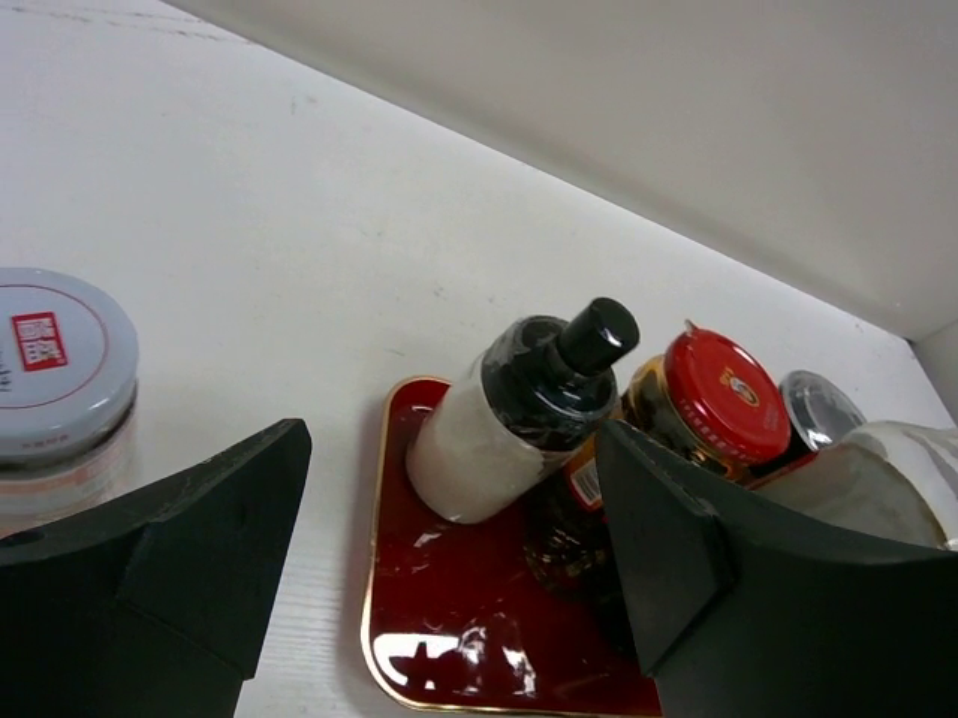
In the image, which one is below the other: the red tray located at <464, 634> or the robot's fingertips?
the red tray located at <464, 634>

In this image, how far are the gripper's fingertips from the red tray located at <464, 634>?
17 centimetres

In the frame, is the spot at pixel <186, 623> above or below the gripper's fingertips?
below

